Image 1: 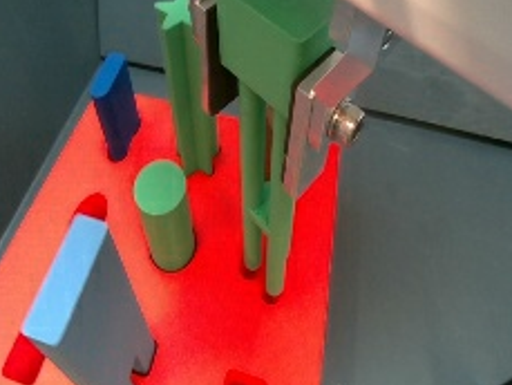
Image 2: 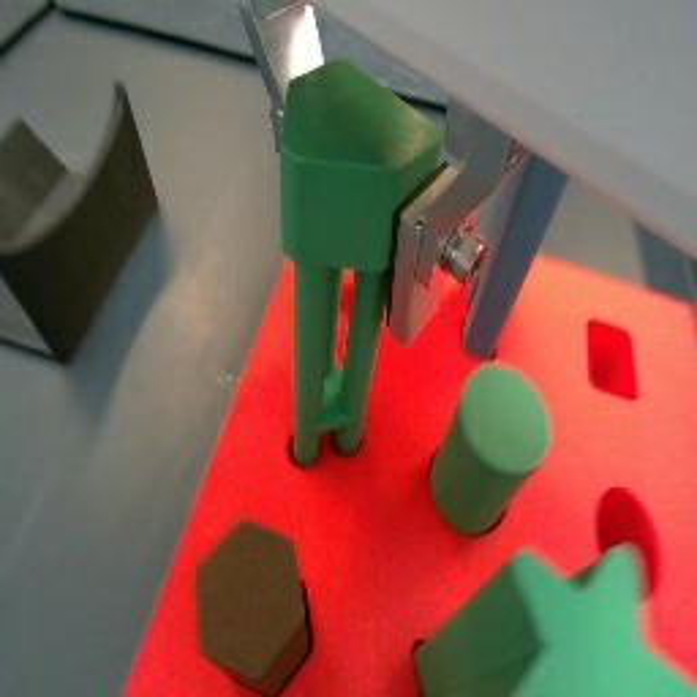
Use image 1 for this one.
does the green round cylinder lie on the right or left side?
Left

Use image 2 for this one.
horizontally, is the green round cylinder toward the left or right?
Right

